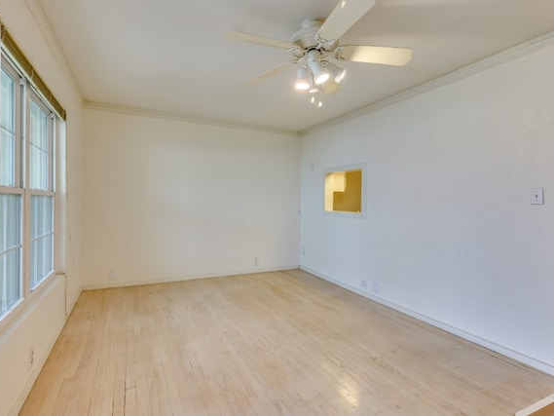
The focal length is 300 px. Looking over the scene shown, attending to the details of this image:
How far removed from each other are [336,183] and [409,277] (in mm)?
1855

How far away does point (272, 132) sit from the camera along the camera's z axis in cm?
519

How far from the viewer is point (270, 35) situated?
228 centimetres

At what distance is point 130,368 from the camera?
2231 mm

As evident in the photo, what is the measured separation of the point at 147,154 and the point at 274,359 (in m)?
3.33

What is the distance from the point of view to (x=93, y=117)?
13.3 ft

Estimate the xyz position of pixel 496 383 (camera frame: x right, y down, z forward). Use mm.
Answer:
(1526, 1220, 2061)

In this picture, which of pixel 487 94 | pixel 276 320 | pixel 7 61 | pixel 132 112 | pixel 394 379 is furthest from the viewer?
pixel 132 112

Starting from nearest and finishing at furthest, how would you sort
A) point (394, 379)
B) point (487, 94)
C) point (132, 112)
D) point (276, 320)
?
point (394, 379) < point (487, 94) < point (276, 320) < point (132, 112)

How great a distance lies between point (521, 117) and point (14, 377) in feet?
12.7

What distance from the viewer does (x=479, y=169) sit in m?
2.63

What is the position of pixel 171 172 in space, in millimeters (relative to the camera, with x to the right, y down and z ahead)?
(-1562, -521, 4482)

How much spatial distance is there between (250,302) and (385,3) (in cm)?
319

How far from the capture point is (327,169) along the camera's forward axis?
4664 millimetres

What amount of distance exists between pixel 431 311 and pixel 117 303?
11.6 ft

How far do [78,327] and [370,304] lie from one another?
10.2ft

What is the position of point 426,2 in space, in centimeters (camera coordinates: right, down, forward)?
(93, -127, 184)

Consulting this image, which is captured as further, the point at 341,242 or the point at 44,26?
the point at 341,242

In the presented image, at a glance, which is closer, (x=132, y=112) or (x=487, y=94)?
(x=487, y=94)

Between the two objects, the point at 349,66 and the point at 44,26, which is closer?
the point at 44,26

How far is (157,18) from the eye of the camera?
2093 mm

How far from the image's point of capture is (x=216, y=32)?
2.25 meters

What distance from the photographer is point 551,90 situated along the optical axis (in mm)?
2178
